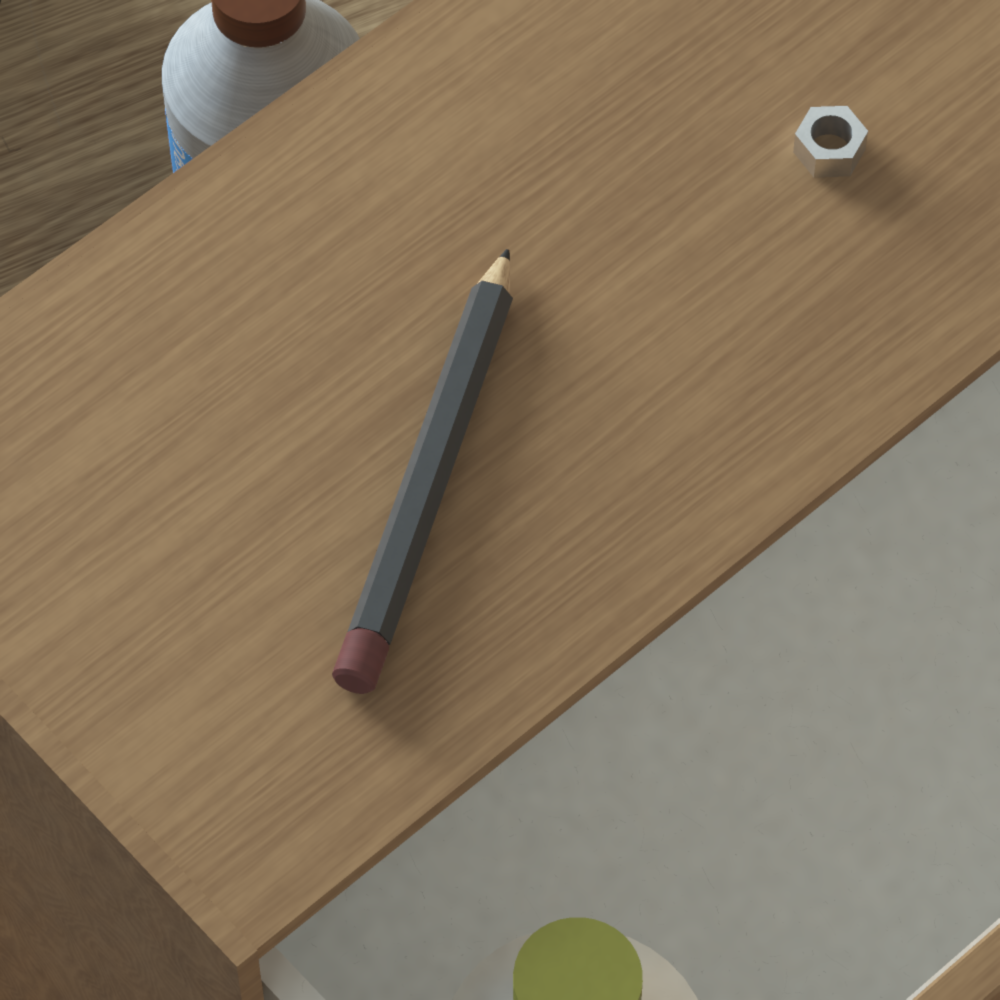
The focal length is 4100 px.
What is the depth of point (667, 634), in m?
1.159
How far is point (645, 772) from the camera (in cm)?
113.8
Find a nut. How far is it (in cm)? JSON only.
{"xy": [830, 125], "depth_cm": 104.3}
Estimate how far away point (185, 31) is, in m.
1.336
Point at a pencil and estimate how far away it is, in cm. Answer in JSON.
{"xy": [424, 482], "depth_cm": 98.4}
